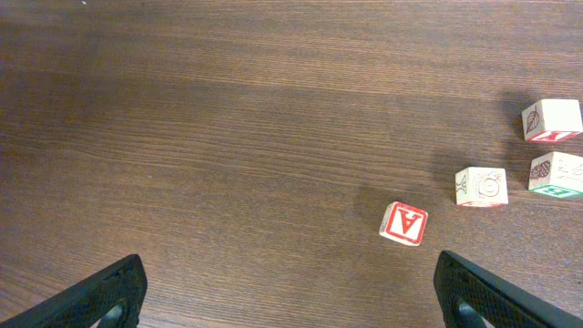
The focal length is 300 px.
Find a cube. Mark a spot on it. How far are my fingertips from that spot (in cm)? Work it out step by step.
Where the fingertips would meet: at (288, 269), depth ≈ 9.5 cm
Cube: at (480, 181), depth ≈ 25.7 cm
Forward = object depth - fingertip depth = 25.7 - 9.5 = 16.2 cm
Right of the fingertips ≈ 16.7 cm
Down from the fingertips ≈ -1.9 cm
Total distance = sqrt(forward^2 + right^2 + down^2) = sqrt(16.2^2 + 16.7^2 + (-1.9)^2) = 23.3 cm
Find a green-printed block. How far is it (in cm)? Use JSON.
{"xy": [551, 190], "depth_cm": 26.3}
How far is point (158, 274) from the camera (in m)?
0.297
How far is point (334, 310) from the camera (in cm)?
27.0
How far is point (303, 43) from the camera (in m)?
0.353
